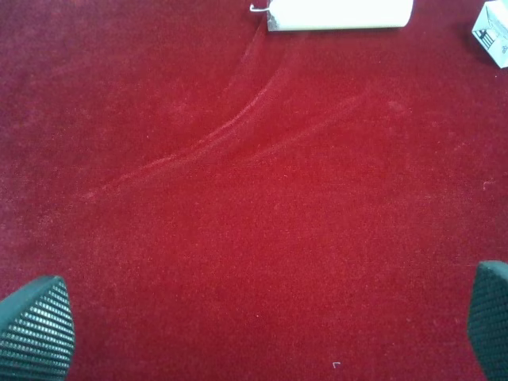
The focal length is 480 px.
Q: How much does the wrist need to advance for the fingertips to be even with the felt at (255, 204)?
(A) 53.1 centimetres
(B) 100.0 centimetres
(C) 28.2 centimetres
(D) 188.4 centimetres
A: (C) 28.2 centimetres
